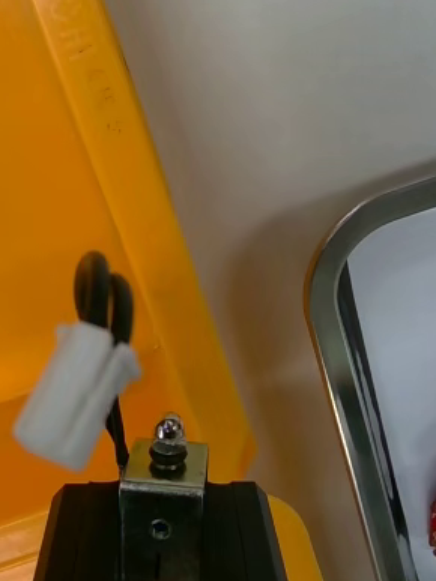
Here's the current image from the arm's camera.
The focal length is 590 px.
distance between the surface at column 397, row 305 and the surface at column 173, row 307 ... 12.6 centimeters
the surface at column 349, row 62 distance from viewpoint ... 21.7 centimeters
the surface at column 242, row 207 ↔ the surface at column 364, row 287 distance ... 6.3 centimeters
